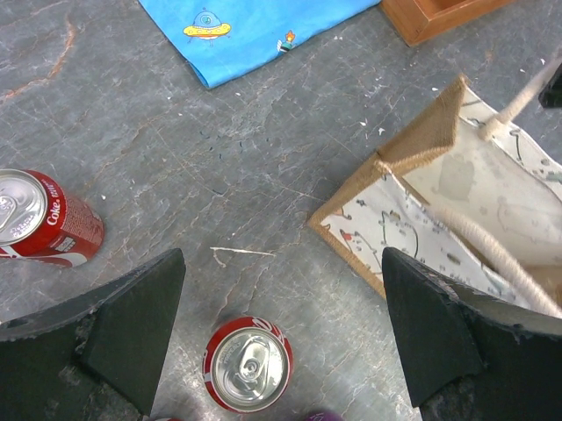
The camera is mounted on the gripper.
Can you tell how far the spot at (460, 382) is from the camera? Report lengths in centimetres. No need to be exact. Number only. 8
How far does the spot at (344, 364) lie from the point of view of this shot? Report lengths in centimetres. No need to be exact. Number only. 35
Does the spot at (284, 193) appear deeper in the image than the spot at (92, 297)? yes
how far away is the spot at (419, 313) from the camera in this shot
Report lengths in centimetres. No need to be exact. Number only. 11
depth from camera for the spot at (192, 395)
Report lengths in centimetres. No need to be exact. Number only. 32
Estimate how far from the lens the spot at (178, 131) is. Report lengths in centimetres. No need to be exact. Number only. 38
